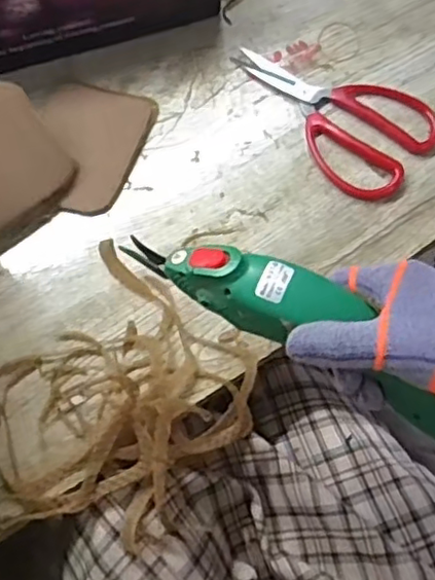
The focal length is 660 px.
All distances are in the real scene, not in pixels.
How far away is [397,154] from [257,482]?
0.284 meters

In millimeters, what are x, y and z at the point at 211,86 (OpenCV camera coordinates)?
(-6, -181, 580)

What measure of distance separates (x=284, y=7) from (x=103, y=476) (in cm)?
45.0

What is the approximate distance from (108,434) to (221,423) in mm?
76

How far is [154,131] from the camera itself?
0.561m

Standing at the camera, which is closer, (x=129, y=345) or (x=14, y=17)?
(x=129, y=345)

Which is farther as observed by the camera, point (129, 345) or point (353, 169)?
point (353, 169)

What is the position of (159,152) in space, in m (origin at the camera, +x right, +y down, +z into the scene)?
(-0.048, -0.115, 0.552)

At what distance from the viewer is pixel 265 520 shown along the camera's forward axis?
0.500 m

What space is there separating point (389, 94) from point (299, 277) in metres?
0.267

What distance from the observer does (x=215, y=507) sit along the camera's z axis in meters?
0.485

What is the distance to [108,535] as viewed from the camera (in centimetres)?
44.7

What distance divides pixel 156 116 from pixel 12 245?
16.1 cm

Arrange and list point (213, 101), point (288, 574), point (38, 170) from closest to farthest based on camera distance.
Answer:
point (288, 574)
point (38, 170)
point (213, 101)

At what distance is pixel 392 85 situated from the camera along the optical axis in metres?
0.573

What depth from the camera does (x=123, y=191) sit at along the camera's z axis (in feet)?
1.762

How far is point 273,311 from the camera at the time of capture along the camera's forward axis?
0.365 metres

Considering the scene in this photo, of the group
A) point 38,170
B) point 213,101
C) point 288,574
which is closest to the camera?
point 288,574

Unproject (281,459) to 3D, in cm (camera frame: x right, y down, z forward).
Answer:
(4.7, 12.1, 49.2)

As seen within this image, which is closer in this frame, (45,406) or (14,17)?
(45,406)

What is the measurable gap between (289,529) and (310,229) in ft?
0.725

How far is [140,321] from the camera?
0.490 metres

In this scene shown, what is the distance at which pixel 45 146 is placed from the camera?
1.712 ft
